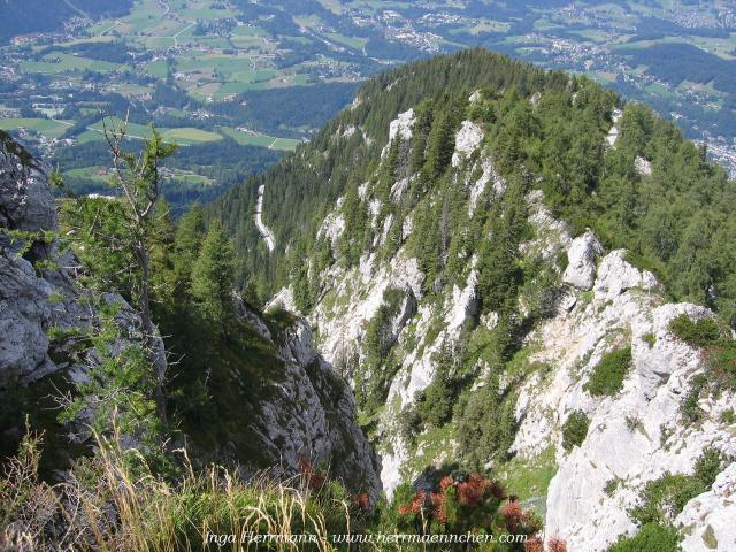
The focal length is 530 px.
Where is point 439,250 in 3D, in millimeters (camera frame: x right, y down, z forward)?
(10549, -3798, 77188)

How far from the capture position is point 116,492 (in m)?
6.61

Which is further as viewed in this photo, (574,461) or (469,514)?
(574,461)

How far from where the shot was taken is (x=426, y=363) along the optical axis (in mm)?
66750

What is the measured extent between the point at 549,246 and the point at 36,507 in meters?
57.1

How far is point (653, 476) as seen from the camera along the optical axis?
21.6m

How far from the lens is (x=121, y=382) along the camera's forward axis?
16.8m

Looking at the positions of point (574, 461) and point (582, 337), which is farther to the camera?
point (582, 337)

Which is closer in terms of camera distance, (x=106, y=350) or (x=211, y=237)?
(x=106, y=350)

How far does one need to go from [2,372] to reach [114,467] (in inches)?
499

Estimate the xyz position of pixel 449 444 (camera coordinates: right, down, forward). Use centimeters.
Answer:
(905, 1880, 5869)

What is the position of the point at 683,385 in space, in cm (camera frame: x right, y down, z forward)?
(1521, 529, 2534)

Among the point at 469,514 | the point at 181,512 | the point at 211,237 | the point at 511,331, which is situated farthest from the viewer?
the point at 511,331

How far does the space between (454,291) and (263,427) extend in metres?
40.7

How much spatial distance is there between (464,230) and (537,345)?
26.1 m

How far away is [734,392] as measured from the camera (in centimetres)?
2305

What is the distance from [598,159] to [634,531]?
62.5m

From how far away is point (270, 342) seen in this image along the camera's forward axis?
45.8 meters

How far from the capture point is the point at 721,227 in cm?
6500

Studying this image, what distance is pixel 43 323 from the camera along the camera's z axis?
63.2 feet

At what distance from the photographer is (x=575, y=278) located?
2024 inches

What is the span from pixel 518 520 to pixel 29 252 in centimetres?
2160

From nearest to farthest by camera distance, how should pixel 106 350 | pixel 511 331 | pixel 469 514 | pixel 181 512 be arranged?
pixel 181 512 → pixel 469 514 → pixel 106 350 → pixel 511 331
